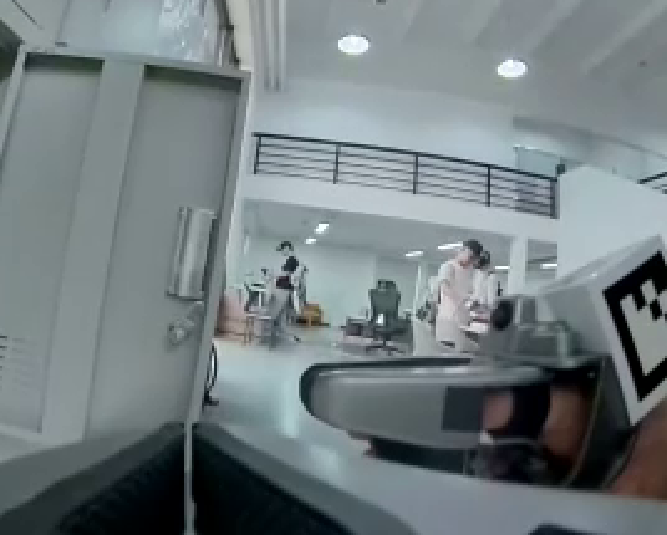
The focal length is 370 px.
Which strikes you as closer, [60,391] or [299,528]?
[299,528]

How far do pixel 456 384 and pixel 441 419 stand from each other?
0.016 m

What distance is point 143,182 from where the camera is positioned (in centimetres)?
33.0

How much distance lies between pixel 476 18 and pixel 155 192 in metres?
6.500

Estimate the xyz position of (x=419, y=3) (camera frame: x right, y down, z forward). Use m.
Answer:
(1.502, -3.725, 5.033)

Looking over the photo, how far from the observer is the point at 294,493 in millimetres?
73

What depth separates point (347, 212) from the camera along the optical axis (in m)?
6.339

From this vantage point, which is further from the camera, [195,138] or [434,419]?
[195,138]

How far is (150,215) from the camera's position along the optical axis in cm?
33.3

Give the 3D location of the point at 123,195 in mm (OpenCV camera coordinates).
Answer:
(-202, -71, 323)

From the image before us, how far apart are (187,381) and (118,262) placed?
0.458 feet

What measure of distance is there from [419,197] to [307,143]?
2.087 meters

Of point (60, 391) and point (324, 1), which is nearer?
point (60, 391)

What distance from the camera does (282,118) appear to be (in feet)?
21.093

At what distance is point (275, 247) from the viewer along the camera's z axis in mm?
6251

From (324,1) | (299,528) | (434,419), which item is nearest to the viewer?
(299,528)

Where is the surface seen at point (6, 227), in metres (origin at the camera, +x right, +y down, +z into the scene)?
(-0.320, -0.037, 0.276)

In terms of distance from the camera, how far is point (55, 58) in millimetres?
289

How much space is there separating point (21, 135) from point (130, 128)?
12.5cm

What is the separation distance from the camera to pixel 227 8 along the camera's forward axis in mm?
4861

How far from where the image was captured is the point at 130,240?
0.326m

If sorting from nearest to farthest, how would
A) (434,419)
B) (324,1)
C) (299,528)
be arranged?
(299,528), (434,419), (324,1)

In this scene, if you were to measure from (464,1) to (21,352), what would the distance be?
6388mm
